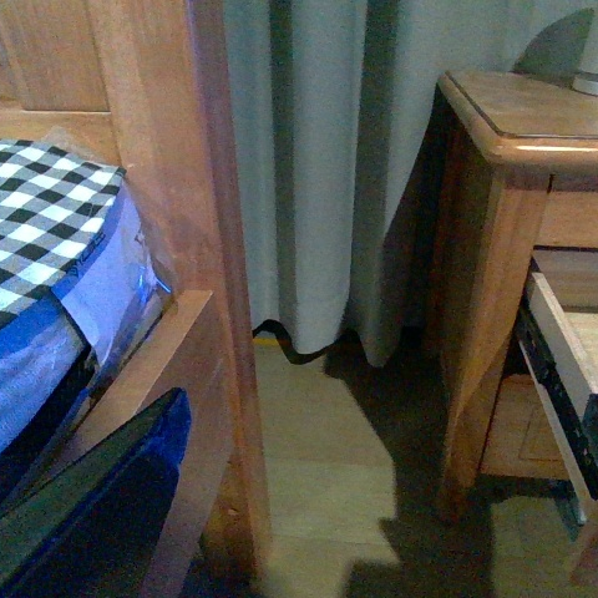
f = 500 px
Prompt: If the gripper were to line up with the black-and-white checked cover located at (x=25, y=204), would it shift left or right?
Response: left

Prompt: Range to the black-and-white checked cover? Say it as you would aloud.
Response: twenty-six centimetres

